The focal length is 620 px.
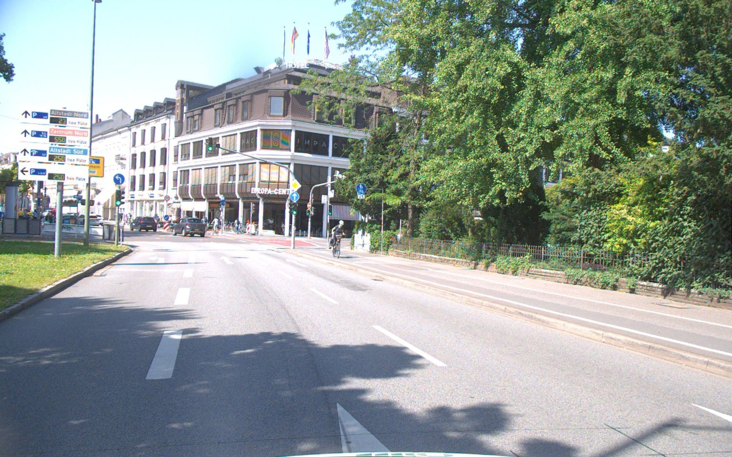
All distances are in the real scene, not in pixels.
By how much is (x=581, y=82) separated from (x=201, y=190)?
62619mm

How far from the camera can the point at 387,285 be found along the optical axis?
701 inches

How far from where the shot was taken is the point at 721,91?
1068cm

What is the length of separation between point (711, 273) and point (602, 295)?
7.75ft

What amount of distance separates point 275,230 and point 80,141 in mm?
47325

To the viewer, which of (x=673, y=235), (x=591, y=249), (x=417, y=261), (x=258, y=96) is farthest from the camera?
(x=258, y=96)

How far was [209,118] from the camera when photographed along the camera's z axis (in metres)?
75.3

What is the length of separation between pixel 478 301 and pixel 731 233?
228 inches

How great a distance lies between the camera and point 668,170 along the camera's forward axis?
14.6 meters

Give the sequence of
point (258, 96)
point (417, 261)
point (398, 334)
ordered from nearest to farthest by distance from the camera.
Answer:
point (398, 334) < point (417, 261) < point (258, 96)

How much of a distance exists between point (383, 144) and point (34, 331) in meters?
29.4

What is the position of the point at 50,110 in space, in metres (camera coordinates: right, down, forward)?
(-10.71, -3.64, 20.53)

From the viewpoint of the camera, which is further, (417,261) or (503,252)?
(417,261)

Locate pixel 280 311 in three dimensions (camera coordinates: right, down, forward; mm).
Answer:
(-1655, 1492, 11064)

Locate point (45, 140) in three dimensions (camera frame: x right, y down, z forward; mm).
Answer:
(-10870, -2681, 20485)

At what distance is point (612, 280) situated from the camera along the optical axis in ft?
53.0

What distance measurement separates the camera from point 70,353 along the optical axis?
7.37 m

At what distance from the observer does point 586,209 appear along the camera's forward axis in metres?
17.6

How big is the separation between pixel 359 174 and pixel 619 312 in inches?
1109

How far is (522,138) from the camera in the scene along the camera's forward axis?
20.3 meters

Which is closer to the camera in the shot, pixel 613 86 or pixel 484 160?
pixel 613 86

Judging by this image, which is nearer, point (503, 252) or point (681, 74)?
point (681, 74)

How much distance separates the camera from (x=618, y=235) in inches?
656
